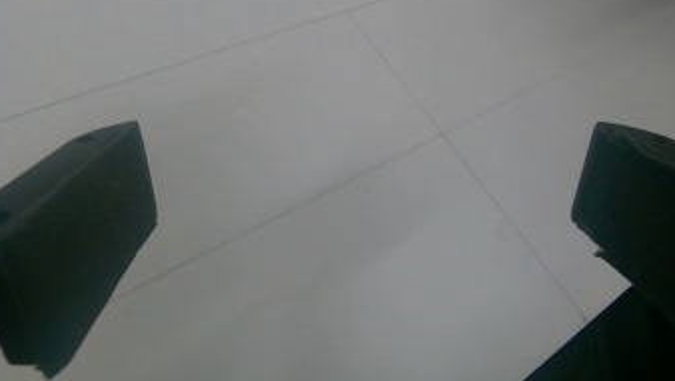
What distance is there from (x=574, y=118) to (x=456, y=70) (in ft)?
0.237

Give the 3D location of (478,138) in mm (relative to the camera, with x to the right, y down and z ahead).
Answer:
(73, -27, 225)

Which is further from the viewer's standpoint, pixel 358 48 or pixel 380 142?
pixel 358 48

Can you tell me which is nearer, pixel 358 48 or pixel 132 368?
pixel 132 368

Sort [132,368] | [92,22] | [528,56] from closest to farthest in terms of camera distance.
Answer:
[132,368]
[92,22]
[528,56]

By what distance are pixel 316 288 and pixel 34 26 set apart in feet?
0.601

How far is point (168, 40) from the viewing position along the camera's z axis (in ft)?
0.705

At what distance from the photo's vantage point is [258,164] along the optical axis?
0.195 metres

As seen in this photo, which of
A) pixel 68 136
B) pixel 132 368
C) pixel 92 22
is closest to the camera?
pixel 132 368

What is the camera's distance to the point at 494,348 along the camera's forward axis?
180 mm

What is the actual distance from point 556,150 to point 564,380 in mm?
115

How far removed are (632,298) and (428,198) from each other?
0.104 m

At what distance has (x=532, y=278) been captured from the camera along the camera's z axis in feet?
0.645

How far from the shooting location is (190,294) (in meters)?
0.167

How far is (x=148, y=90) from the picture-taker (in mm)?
201

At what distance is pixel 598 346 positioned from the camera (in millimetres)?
187

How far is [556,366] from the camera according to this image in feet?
0.593

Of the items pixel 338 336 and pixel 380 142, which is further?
pixel 380 142

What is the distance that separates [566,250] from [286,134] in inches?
5.66

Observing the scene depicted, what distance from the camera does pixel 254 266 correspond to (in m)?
0.175

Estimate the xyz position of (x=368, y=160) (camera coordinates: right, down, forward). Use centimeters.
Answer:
(1.5, -1.4, 20.7)

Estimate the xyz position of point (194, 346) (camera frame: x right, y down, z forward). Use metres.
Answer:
(-0.052, 0.057, 0.159)

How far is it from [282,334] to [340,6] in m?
0.181
